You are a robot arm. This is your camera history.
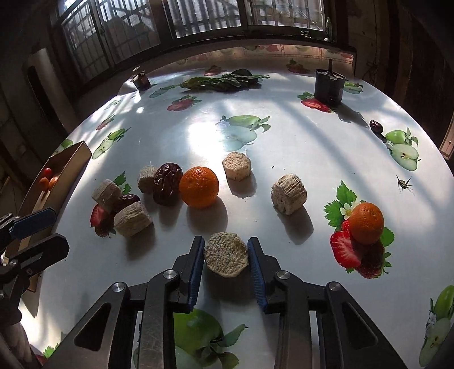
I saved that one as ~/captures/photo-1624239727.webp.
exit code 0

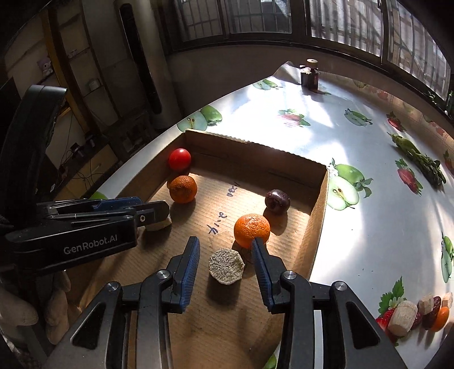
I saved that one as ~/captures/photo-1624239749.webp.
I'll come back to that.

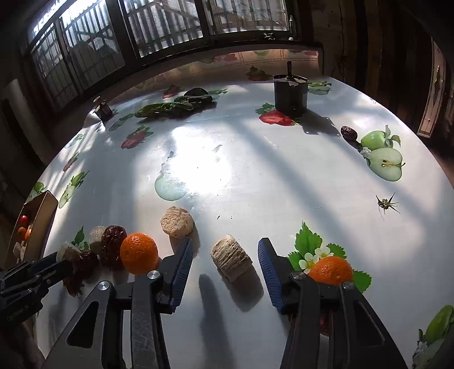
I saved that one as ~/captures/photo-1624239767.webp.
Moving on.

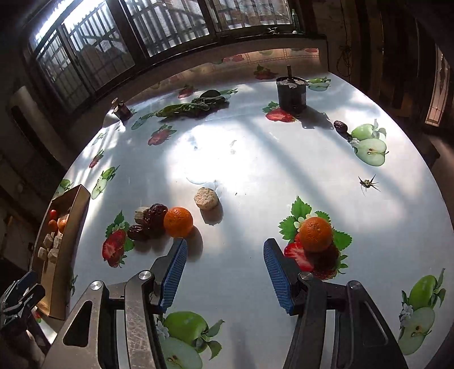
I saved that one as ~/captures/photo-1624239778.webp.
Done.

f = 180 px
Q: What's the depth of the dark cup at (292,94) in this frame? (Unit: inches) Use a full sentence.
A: The distance between the lens and the dark cup at (292,94) is 10.4 in.
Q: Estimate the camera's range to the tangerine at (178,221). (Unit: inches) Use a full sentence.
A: The camera sees the tangerine at (178,221) at a depth of 7.1 in.
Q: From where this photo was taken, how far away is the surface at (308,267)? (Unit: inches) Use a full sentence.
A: In camera coordinates, the surface at (308,267) has a depth of 5.6 in.
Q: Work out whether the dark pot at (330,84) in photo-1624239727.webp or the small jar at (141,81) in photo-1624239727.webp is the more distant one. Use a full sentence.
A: Between the dark pot at (330,84) in photo-1624239727.webp and the small jar at (141,81) in photo-1624239727.webp, the one lying at greater depth is the small jar.
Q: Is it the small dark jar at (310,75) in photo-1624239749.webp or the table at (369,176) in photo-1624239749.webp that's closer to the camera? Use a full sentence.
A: For the small dark jar at (310,75) in photo-1624239749.webp versus the table at (369,176) in photo-1624239749.webp, closer to the camera is the table.
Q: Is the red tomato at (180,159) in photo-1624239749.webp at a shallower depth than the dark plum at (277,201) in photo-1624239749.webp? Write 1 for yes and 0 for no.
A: 0
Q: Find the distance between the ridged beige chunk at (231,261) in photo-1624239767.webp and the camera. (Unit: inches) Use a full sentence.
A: Judging by eye, the ridged beige chunk at (231,261) in photo-1624239767.webp is 4.1 in from the camera.
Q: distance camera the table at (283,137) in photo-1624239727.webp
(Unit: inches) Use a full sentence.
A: The depth at the table at (283,137) in photo-1624239727.webp is 7.9 in.
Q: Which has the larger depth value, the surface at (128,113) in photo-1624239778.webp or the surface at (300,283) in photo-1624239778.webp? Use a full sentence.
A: Of the surface at (128,113) in photo-1624239778.webp and the surface at (300,283) in photo-1624239778.webp, the one sitting further away is the surface at (128,113) in photo-1624239778.webp.
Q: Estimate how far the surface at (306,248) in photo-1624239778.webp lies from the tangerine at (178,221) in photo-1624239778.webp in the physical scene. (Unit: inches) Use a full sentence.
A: The distance from the tangerine at (178,221) in photo-1624239778.webp to the surface at (306,248) in photo-1624239778.webp is 5.3 in.
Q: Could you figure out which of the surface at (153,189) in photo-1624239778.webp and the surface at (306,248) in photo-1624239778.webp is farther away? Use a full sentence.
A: When the surface at (153,189) in photo-1624239778.webp and the surface at (306,248) in photo-1624239778.webp are compared by camera distance, the farther is the surface at (153,189) in photo-1624239778.webp.
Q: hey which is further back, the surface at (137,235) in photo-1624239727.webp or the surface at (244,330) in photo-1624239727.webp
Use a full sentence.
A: Measured from the camera, the farther of the surface at (137,235) in photo-1624239727.webp and the surface at (244,330) in photo-1624239727.webp is the surface at (137,235) in photo-1624239727.webp.
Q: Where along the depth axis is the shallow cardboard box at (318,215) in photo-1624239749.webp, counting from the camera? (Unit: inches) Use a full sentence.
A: The shallow cardboard box at (318,215) in photo-1624239749.webp lies at roughly 5.7 in from the camera.
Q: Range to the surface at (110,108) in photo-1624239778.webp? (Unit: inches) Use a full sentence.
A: Relative to the camera, the surface at (110,108) in photo-1624239778.webp sits at a depth of 46.2 in.
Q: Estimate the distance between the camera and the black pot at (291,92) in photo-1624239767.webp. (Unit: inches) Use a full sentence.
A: The black pot at (291,92) in photo-1624239767.webp is at a depth of 8.7 in.
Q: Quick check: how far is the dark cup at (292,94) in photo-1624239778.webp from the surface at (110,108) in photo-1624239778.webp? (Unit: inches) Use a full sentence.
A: The direct distance between the dark cup at (292,94) in photo-1624239778.webp and the surface at (110,108) in photo-1624239778.webp works out to 62.6 in.
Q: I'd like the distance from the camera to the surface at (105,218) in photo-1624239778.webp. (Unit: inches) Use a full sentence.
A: The camera sees the surface at (105,218) in photo-1624239778.webp at a depth of 10.2 in.
